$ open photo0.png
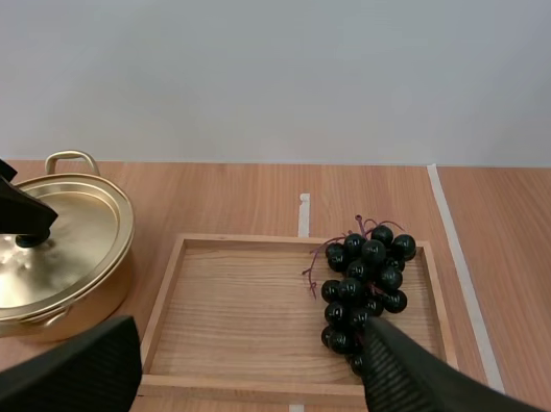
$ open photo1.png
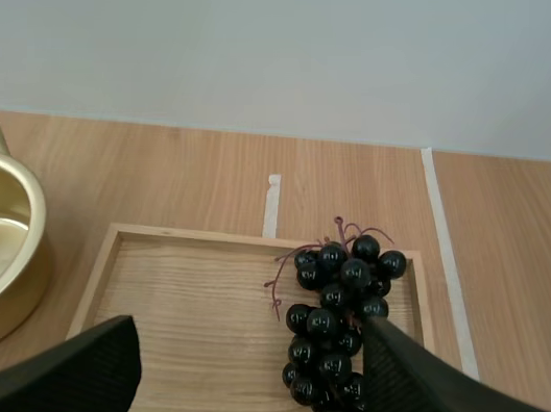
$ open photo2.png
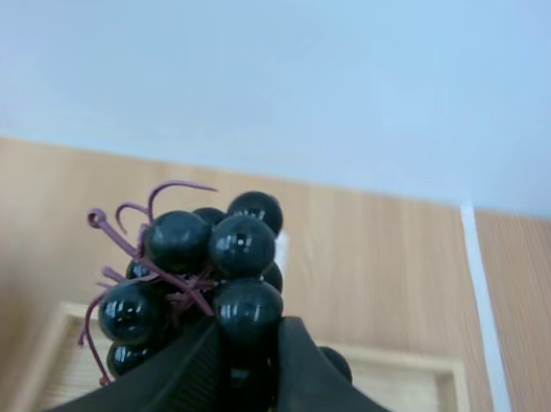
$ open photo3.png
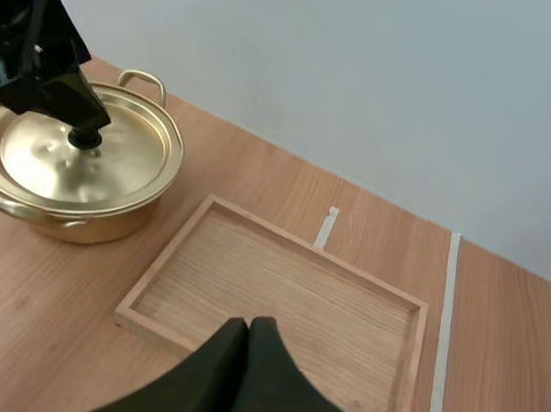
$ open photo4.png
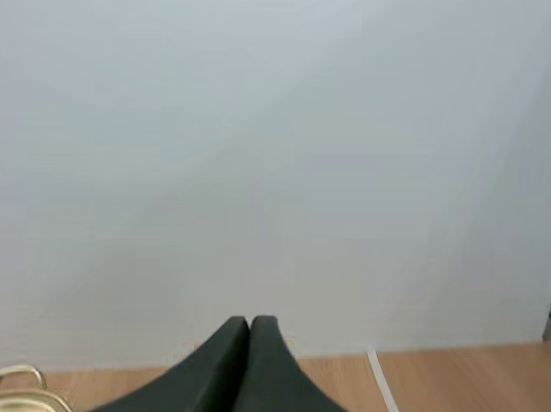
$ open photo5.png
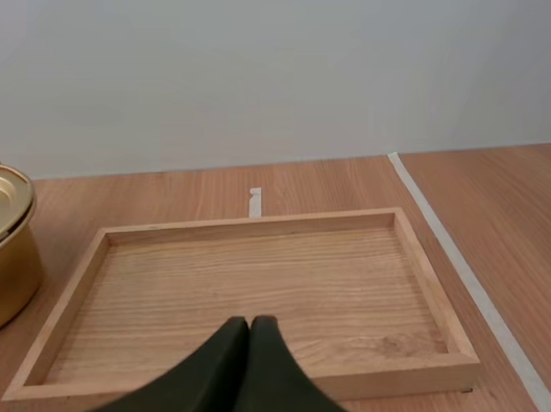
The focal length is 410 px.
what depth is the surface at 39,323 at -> 29.4 cm
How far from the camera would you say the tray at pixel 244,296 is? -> 29.0 cm
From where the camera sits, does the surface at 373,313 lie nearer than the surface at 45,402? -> nope
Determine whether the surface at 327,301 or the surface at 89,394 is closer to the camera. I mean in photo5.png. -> the surface at 89,394
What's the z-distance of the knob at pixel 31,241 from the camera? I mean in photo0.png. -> 35.2 cm
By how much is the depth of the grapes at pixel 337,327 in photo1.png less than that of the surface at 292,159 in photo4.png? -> 20.4 cm
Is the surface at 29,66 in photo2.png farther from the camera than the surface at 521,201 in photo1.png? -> nope
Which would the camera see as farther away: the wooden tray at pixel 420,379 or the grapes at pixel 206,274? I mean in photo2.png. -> the wooden tray
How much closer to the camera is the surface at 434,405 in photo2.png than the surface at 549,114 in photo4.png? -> 20.5 cm
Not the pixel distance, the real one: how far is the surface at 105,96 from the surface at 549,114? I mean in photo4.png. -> 49.0 cm
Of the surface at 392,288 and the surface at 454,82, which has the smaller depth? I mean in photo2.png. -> the surface at 454,82
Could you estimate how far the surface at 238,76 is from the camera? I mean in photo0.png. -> 45.7 cm
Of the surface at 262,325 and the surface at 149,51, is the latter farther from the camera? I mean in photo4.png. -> yep
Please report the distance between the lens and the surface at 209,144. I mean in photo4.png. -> 45.1 cm
